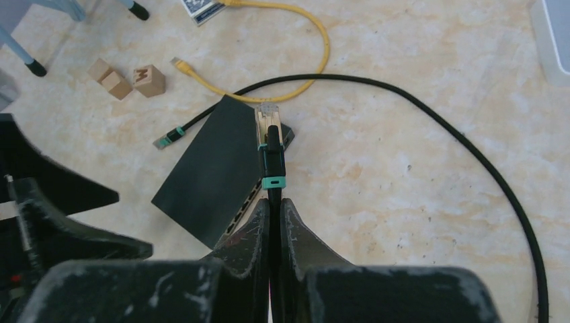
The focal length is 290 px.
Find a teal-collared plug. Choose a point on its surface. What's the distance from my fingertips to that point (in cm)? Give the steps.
Where the fingertips would meet: at (277, 203), depth ~ 14.9 cm
Teal-collared plug: at (177, 132), depth ~ 37.8 cm
Ahead = object depth - fingertip depth = 37.8 - 14.9 = 22.9 cm
Right of the fingertips ~ -13.7 cm
Down from the fingertips ~ -6.0 cm
Distance = sqrt(ahead**2 + right**2 + down**2) = sqrt(22.9**2 + (-13.7)**2 + (-6.0)**2) = 27.4 cm
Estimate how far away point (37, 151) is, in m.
0.243
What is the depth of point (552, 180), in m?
0.277
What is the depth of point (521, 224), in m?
0.272
